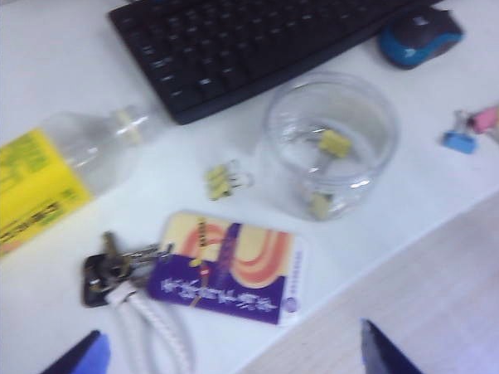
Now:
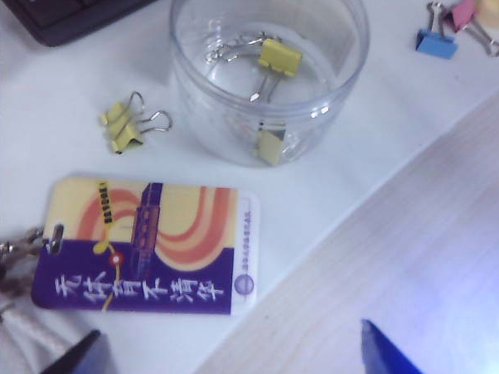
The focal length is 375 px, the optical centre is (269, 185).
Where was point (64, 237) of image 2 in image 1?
[173, 252]
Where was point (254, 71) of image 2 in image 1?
[315, 151]
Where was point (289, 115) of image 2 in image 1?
[337, 184]
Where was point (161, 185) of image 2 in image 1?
[239, 225]
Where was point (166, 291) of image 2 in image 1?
[234, 300]
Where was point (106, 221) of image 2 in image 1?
[201, 245]
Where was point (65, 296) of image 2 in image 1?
[166, 292]
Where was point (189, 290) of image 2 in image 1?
[250, 302]
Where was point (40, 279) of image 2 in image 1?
[153, 278]
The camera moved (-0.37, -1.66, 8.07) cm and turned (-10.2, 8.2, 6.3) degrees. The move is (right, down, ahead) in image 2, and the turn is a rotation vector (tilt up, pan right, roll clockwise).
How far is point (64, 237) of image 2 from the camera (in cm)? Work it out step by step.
Same point in image 1: (173, 252)
Lens distortion: small
Without the rotation = (173, 252) rotated by (10.2, -8.2, -6.3) degrees = (120, 199)
Disparity in x = 120 - 64 = 56 px
Pixels from centre = 120 - 269 = -149 px
Depth = (focal length * move right - pixels from centre * move ahead) / disparity = (375 * (-0.37) - (-149) * 8.07) / 56 = (-138.75 - (-1202.43)) / 56 = 1063.68 / 56 = 19.0 cm
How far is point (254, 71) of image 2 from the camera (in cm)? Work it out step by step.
Same point in image 1: (315, 151)
Lens distortion: small
Without the rotation = (315, 151) rotated by (10.2, -8.2, -6.3) degrees = (254, 80)
Disparity in y = 80 - 71 = 9 px, too small to triangulate
Estimated depth ~ 24.9 cm
